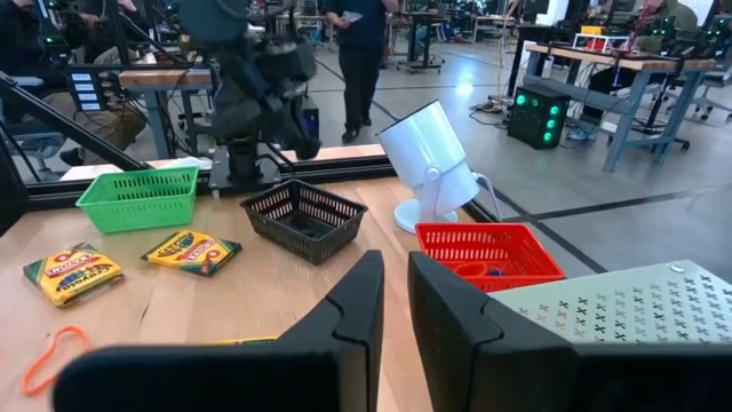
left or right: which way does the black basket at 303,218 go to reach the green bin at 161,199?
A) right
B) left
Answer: B)
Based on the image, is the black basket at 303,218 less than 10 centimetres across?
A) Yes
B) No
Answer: B)
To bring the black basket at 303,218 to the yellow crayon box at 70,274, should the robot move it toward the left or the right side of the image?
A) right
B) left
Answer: B)
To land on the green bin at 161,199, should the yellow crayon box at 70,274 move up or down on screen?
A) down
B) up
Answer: B)
